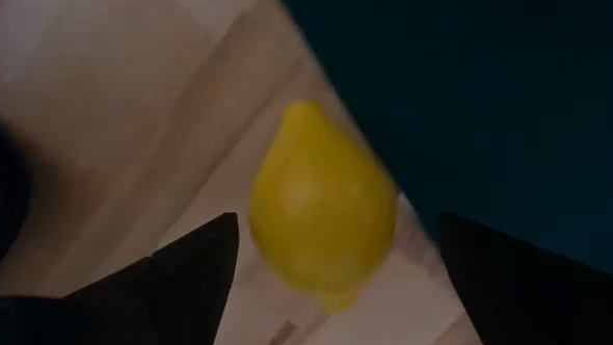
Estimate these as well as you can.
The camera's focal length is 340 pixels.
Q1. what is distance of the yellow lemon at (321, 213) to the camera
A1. 104 millimetres

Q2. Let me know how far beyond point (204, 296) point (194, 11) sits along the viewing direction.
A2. 31 millimetres

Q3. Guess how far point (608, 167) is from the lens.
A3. 121 millimetres

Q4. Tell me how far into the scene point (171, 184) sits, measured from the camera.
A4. 121 millimetres

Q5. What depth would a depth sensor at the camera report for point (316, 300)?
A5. 132 millimetres

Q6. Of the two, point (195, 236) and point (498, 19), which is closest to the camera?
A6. Point (195, 236)

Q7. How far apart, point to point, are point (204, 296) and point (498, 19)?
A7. 120 millimetres

